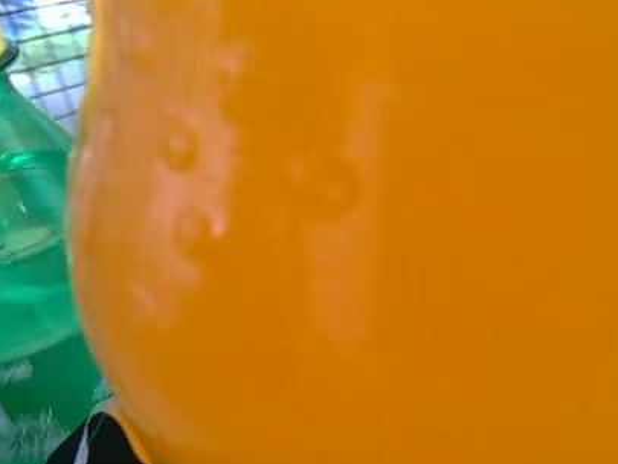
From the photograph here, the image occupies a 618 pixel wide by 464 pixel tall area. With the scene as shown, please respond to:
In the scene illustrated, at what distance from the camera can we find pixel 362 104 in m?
0.05

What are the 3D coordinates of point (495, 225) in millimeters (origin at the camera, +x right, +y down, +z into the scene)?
(15, -1, 49)

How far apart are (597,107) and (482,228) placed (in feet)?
0.04

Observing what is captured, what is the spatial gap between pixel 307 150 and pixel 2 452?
116 millimetres

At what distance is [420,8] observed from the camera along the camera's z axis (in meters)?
0.05

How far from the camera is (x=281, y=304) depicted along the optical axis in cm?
5.3

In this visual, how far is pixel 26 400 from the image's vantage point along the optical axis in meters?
0.12

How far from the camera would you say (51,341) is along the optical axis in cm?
12.0

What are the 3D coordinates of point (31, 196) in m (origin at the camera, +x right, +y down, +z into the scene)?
(-0.053, -0.007, 0.122)

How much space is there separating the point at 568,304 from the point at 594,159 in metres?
0.01

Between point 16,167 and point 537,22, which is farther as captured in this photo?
point 16,167

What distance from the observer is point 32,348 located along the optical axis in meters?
0.12

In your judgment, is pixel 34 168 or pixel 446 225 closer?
pixel 446 225

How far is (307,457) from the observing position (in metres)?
0.05

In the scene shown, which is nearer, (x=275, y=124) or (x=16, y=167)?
(x=275, y=124)

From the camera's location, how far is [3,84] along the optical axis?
0.392 feet

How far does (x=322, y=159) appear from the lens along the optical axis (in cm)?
5.2

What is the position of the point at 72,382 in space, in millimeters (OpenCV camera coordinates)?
(-48, 31, 125)

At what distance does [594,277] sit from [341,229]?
21 millimetres

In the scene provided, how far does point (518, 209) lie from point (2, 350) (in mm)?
104
